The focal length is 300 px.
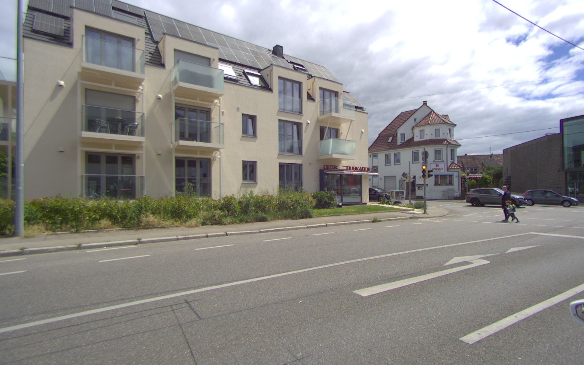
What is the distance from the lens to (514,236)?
31.0ft

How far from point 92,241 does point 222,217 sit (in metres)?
4.88

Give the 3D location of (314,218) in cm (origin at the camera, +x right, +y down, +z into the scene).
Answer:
(98, 154, 1433)

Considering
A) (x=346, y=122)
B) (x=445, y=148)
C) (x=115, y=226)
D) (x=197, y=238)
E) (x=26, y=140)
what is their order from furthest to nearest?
(x=445, y=148)
(x=346, y=122)
(x=26, y=140)
(x=115, y=226)
(x=197, y=238)

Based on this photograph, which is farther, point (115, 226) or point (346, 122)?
point (346, 122)

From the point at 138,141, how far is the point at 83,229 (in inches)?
215

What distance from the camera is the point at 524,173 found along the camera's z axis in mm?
42533

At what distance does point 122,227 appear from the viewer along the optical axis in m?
10.4

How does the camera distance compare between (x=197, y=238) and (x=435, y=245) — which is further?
(x=197, y=238)

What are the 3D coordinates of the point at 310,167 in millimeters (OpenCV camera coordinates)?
(1165, -1202, 21370)

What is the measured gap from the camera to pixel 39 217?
9342 mm

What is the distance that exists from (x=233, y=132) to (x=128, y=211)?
27.9ft

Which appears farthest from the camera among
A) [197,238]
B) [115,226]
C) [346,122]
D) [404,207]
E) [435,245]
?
[346,122]

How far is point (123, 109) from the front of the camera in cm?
1307

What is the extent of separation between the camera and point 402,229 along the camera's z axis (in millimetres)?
11555

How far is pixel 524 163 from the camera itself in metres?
42.5

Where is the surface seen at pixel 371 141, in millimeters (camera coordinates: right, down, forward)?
(13047, -6978, 50263)

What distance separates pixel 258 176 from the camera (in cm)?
1886

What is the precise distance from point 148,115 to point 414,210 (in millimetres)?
16982

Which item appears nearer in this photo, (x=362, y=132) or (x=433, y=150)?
(x=362, y=132)

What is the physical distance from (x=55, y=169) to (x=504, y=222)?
20.3m

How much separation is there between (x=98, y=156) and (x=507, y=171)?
5547 cm

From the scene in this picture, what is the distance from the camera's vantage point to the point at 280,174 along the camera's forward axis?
24.5 m
